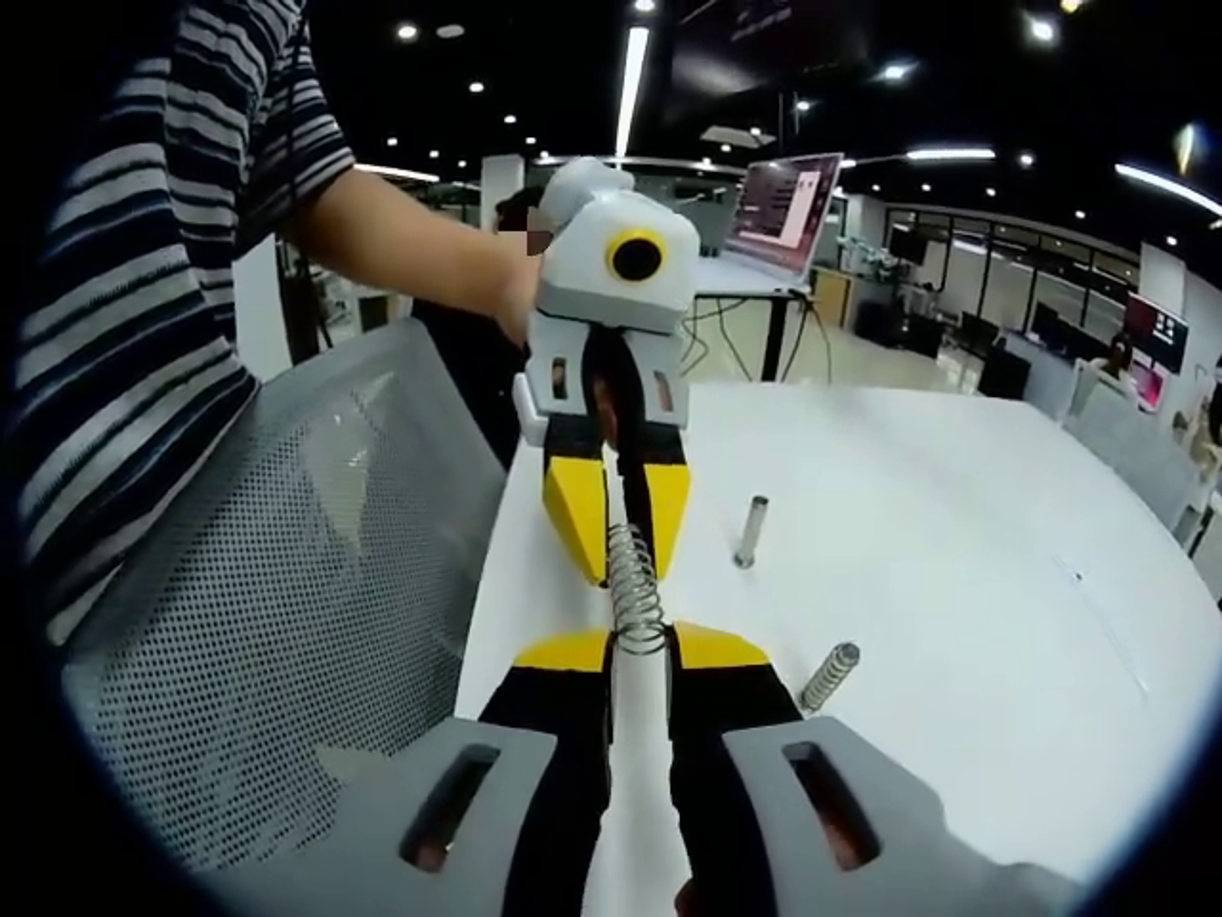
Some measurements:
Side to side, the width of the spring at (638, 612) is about 1.6cm.
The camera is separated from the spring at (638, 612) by 12.4cm.
